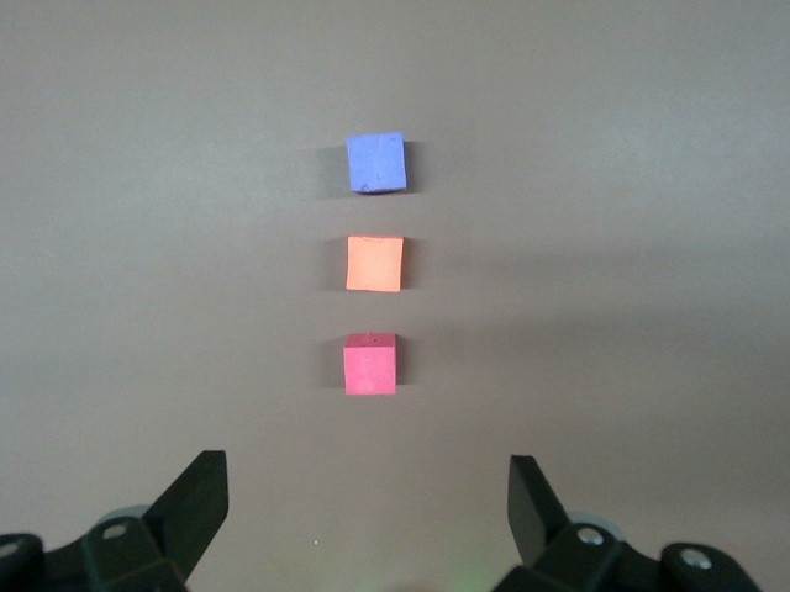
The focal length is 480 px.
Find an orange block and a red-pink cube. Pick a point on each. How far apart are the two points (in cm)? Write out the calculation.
Orange block: pixel (373, 262), depth ≈ 54.3 cm
Red-pink cube: pixel (372, 363), depth ≈ 56.3 cm
Gap in the image plane ≈ 11.7 cm
Depth gap = 56.3 − 54.3 = 2.0 cm
Distance = √(gap in the image plane² + depth gap²) = √(11.7² + 2.0²) = 11.9 cm
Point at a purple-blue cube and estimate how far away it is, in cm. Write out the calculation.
Pixel: (377, 162)
Opposite edges: (374, 133), (379, 192)
Span in pixels = √((379 − 374)² + (192 − 133)²) = 59 px
Physical span ≈ 6.3 cm
Distance = focal length × physical span / span in pixels = 480 × 6.3 / 59 = 51.3 cm
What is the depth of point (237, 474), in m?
0.651
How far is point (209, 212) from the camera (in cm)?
58.8
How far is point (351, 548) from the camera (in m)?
0.671
